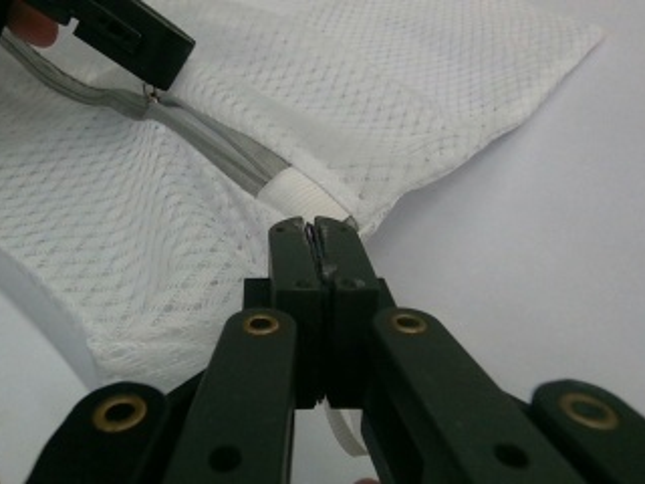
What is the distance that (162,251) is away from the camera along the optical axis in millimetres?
160

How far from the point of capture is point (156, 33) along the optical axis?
166 millimetres

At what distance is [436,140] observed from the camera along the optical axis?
0.700 ft

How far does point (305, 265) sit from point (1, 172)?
0.578 feet

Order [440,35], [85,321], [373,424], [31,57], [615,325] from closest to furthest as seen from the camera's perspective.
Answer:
[373,424], [85,321], [615,325], [31,57], [440,35]

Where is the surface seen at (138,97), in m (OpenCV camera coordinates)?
(-0.093, -0.073, 0.214)

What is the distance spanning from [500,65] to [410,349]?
254 millimetres

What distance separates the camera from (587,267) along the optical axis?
0.183 meters

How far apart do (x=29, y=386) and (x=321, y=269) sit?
0.109m

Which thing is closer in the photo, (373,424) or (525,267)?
(373,424)

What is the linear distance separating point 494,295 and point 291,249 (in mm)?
104

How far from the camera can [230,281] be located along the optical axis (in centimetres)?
14.7

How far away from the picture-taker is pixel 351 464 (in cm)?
11.6

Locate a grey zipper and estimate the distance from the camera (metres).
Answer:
(204, 142), 0.204 metres

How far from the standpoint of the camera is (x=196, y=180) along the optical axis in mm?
181

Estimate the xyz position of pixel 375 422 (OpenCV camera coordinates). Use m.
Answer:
(0.009, 0.030, 0.075)

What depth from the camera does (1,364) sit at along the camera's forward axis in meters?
0.134

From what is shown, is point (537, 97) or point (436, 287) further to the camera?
point (537, 97)
